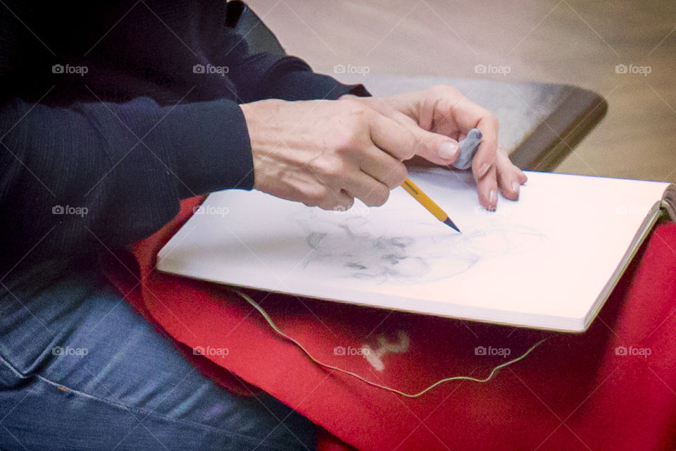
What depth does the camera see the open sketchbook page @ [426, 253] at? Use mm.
Roughly 669 mm from the viewpoint.
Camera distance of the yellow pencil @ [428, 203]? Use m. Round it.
0.69 m, roughly.
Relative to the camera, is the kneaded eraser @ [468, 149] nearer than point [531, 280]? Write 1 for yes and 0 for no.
0
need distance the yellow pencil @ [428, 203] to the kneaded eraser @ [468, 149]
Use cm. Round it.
About 8 cm, straight-line.
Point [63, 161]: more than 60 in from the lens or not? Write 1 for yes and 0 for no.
0
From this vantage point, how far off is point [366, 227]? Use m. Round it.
0.71 m from the camera.
